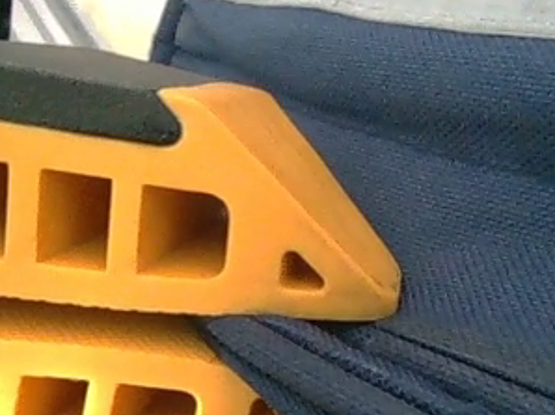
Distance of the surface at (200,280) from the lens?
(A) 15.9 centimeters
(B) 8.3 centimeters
B
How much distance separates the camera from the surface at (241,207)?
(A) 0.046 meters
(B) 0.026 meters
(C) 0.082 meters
C
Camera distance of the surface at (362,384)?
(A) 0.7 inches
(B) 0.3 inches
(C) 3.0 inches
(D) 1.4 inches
C
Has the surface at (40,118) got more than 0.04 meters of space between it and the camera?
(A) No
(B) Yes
B
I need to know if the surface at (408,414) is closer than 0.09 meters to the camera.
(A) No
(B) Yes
B
